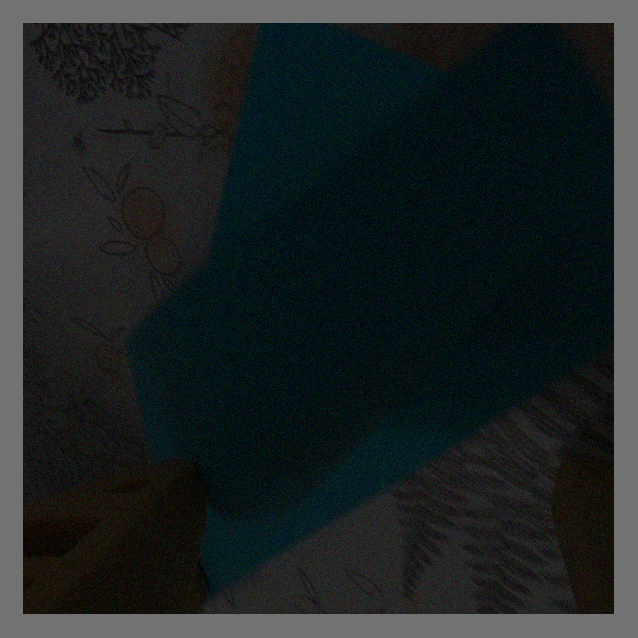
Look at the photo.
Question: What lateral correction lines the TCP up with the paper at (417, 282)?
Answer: right 0.6 cm

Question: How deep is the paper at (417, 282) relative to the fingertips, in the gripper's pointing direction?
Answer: 0.8 cm

